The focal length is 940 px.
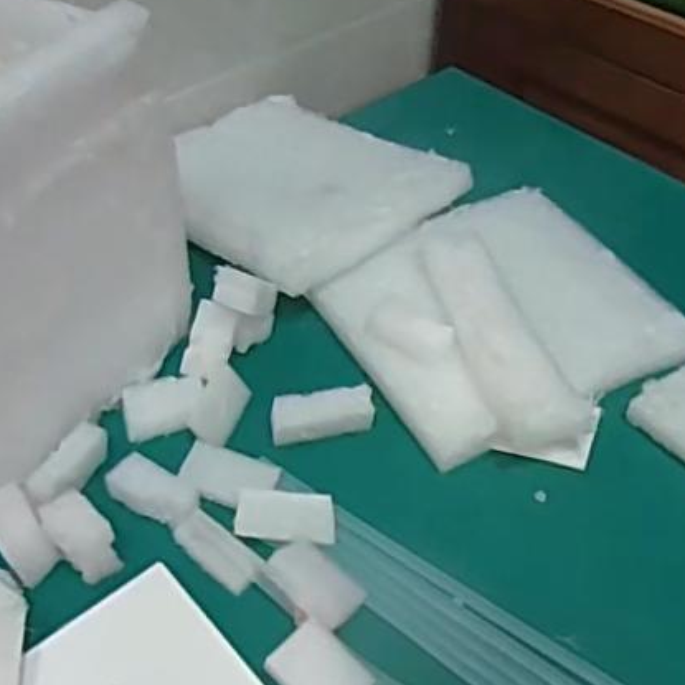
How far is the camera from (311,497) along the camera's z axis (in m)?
0.530

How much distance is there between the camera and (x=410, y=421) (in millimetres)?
577

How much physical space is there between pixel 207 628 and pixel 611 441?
264 mm

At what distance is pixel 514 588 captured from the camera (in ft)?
1.690

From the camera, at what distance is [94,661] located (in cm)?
46.9

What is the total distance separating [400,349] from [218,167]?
0.233 m

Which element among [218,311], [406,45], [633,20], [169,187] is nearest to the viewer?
[169,187]

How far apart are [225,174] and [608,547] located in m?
0.385

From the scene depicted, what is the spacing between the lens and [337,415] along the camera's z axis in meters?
0.570

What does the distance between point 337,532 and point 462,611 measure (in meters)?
0.076

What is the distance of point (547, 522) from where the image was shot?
54.5cm

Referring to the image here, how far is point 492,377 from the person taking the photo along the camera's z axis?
0.565 m

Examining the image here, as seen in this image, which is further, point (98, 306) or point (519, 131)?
point (519, 131)

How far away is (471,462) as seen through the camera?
1.868 ft

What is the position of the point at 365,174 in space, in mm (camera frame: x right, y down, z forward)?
(17, -127, 699)

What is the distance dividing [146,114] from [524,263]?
27.8 centimetres

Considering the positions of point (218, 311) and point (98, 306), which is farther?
point (218, 311)

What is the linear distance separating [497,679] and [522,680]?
0.040 ft

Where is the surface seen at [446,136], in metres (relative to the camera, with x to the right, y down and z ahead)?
(0.091, -0.180, 0.810)

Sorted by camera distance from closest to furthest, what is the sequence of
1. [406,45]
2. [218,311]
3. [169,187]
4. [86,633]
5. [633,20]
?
[86,633]
[169,187]
[218,311]
[633,20]
[406,45]

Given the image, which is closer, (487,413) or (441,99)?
(487,413)

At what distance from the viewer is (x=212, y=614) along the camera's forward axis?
490 millimetres

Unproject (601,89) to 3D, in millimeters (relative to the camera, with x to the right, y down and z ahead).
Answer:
(239, -233, 852)
